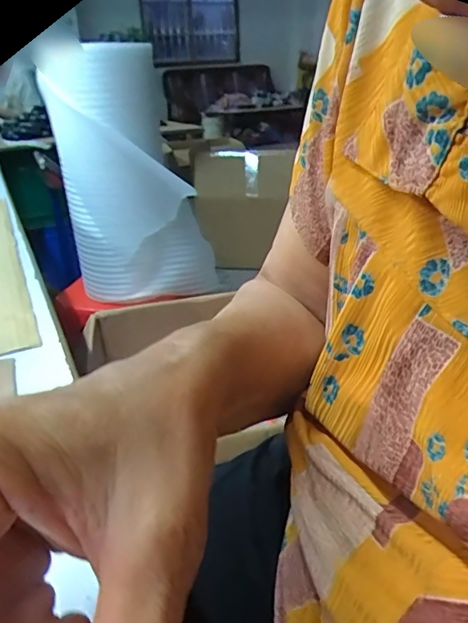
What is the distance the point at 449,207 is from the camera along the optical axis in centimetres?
16.1

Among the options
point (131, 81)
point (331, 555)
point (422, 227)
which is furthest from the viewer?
point (131, 81)

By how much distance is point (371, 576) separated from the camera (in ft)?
0.710

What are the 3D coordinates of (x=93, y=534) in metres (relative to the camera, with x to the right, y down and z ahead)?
(-0.036, 0.057, 0.126)

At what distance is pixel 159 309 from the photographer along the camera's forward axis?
3.259 ft

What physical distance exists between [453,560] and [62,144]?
1.027 m

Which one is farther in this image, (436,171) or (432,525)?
(432,525)

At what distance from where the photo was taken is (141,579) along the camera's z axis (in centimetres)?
11.9

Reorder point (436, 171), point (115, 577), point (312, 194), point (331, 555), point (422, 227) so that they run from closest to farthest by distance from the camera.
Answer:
point (115, 577) → point (436, 171) → point (422, 227) → point (331, 555) → point (312, 194)

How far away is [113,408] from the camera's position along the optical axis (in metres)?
0.139

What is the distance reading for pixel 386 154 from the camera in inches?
8.59

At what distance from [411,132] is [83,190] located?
3.176 feet

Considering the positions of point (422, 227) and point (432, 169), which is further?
point (422, 227)

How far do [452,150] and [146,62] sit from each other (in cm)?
102.8

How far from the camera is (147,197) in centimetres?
101.6

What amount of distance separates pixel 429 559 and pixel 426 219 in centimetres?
13.9

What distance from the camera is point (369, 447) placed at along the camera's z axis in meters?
0.220

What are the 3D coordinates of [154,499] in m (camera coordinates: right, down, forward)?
(-0.021, 0.049, 0.127)

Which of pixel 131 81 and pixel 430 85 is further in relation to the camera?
pixel 131 81

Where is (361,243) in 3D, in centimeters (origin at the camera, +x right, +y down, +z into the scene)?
(6.2, -3.3, 23.8)

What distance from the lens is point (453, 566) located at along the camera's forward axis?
19.1cm

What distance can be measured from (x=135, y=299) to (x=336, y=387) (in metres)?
0.848

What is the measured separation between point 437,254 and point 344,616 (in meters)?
0.168
